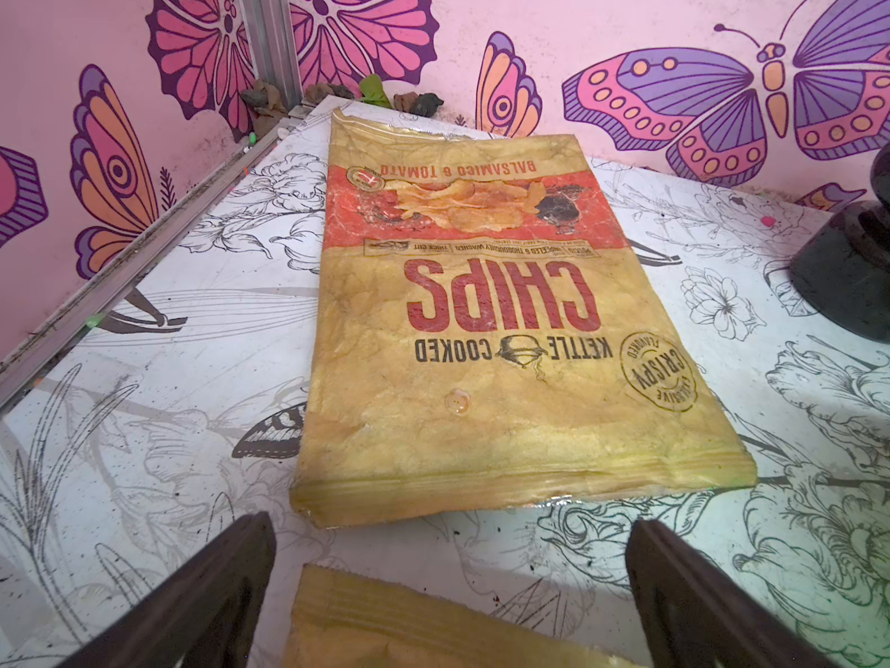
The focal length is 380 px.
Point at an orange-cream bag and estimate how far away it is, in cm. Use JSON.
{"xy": [508, 382], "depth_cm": 18.2}
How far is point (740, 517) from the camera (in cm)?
17.6
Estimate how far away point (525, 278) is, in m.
0.225
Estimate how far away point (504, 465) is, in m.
0.161
